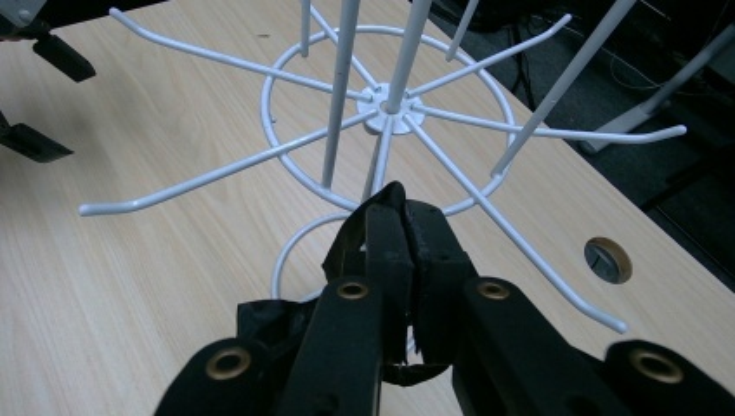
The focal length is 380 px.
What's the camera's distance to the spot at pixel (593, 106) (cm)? ~140.0 cm.
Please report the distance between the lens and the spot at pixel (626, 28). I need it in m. ~1.636 m.
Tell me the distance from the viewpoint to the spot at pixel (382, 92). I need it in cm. ~15.2 cm.
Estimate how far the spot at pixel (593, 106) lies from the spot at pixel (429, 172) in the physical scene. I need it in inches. ~52.1 in.
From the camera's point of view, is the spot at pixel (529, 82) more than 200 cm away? No.
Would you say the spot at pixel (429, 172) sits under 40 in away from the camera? Yes.
